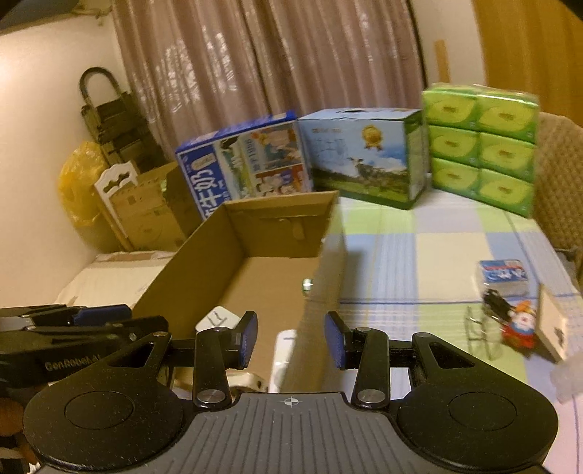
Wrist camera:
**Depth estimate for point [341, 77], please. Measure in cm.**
Somewhere near 121.2cm.

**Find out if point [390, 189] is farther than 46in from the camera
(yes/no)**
no

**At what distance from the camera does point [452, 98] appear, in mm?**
Its depth is about 426mm.

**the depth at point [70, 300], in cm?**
Looks like 110.7cm.

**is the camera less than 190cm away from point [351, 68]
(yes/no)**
yes

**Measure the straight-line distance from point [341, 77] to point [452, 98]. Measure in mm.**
About 992mm, straight-line.

